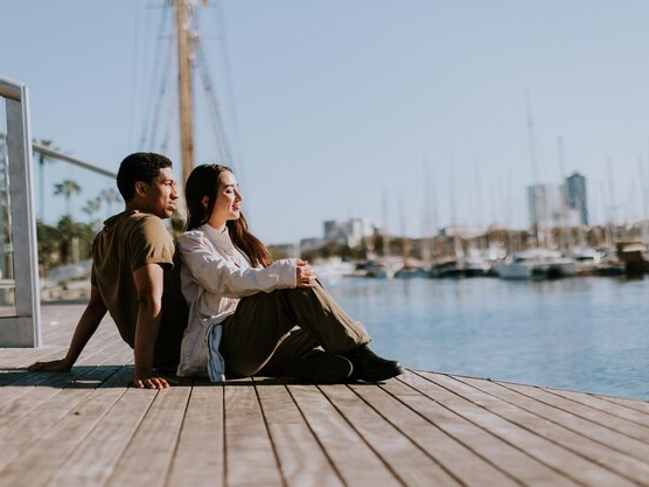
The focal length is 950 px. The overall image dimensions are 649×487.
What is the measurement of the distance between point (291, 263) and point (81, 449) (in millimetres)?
1409

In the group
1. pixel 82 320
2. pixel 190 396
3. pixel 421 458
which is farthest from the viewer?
pixel 82 320

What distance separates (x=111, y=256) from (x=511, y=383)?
1983mm

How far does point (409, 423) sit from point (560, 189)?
63741 mm

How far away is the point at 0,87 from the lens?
7103 mm

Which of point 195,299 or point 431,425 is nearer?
point 431,425

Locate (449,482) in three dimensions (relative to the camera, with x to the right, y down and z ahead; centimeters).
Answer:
(31, 59, 234)

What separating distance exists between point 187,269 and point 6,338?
122 inches

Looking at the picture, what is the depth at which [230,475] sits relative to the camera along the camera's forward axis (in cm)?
246

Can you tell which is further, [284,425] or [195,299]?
[195,299]

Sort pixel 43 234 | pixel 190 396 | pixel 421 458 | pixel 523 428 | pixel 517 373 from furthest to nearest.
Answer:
pixel 517 373 → pixel 43 234 → pixel 190 396 → pixel 523 428 → pixel 421 458

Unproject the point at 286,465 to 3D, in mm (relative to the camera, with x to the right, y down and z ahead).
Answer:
(-103, 602, 2578)

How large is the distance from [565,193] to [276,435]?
63923mm

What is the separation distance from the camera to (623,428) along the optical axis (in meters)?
3.14

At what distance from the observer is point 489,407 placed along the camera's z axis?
11.9 ft

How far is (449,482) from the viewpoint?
2341 millimetres

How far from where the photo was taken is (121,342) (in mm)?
7488

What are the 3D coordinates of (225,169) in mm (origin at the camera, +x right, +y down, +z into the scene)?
(-484, -361, 4663)

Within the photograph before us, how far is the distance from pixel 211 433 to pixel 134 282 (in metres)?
1.47

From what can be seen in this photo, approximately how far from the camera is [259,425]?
3.24 m

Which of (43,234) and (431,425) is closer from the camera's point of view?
(431,425)

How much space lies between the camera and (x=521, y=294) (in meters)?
43.1

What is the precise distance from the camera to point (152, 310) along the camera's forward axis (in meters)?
4.29
